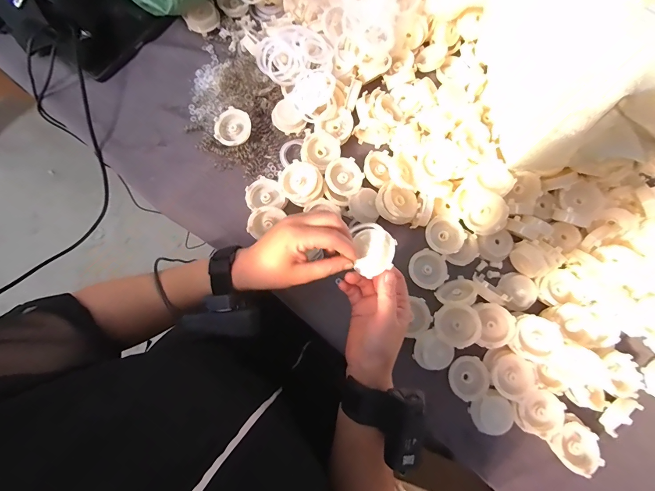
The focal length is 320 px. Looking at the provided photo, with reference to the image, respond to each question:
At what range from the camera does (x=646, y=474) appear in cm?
40.1

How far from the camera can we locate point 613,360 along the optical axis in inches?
16.73

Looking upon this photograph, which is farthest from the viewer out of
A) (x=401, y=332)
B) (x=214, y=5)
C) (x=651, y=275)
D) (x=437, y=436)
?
(x=214, y=5)

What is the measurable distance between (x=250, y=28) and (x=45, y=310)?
1.696 feet

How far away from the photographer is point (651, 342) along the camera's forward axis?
0.454 m

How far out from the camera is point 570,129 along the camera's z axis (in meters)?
0.345

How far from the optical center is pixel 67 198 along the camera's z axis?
46.97 inches

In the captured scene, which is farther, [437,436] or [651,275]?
[651,275]

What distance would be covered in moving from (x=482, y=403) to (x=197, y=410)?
377 mm

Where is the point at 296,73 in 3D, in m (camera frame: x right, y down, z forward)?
(-0.048, -0.261, 0.484)

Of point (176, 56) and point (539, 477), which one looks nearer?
point (539, 477)

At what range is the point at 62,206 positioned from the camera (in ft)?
3.902

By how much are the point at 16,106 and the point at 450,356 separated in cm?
164.0

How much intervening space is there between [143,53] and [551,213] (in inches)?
27.23

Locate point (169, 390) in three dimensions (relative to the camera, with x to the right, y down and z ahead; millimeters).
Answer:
(-211, 193, 425)

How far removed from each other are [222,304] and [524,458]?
432 millimetres

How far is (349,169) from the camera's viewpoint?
46.2 centimetres

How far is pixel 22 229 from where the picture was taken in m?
1.166

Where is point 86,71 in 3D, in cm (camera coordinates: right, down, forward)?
(-37.1, -26.8, 49.0)

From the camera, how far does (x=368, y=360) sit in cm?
31.3

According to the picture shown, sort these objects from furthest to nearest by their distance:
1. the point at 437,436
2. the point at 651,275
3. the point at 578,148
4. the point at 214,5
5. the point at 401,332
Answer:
the point at 214,5, the point at 651,275, the point at 437,436, the point at 578,148, the point at 401,332

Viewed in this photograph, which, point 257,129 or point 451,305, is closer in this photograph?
point 451,305

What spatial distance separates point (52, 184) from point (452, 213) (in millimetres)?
1412
